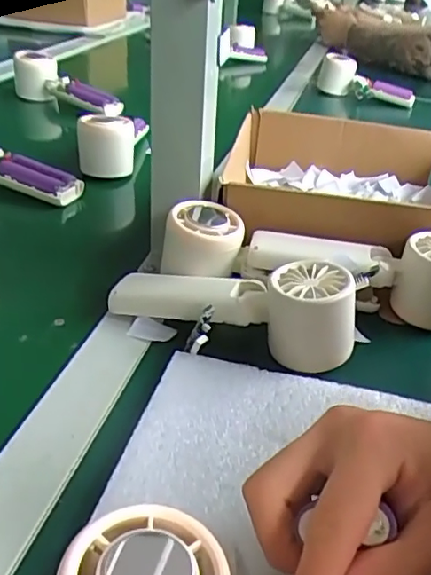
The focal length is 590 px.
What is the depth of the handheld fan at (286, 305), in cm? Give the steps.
Opposite edges: (108, 310), (355, 310)
True size ≈ 16.0 cm
Size in the image = 355 - 108 = 247 px
Depth = focal length · true size / size in the image = 590 · 16.0 / 247 = 38.2 cm
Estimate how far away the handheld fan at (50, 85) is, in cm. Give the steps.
Opposite edges: (14, 82), (123, 103)
True size ≈ 15.6 cm
Size in the image = √((123 - 14)² + (103 - 82)²) = 111 px
Depth = focal length · true size / size in the image = 590 · 15.6 / 111 = 82.9 cm
